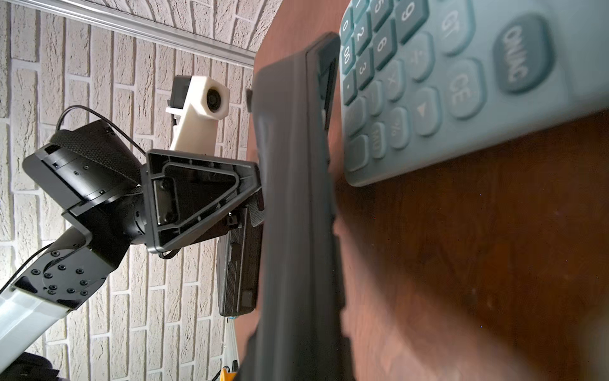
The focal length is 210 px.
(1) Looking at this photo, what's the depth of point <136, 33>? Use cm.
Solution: 53.8cm.
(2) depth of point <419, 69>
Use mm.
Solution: 81mm.
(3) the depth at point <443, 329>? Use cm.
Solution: 8.9cm.
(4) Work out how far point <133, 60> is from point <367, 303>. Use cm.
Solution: 72.2cm.
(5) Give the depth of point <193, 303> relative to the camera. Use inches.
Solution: 26.4in.
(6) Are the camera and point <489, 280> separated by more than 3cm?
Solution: Yes.
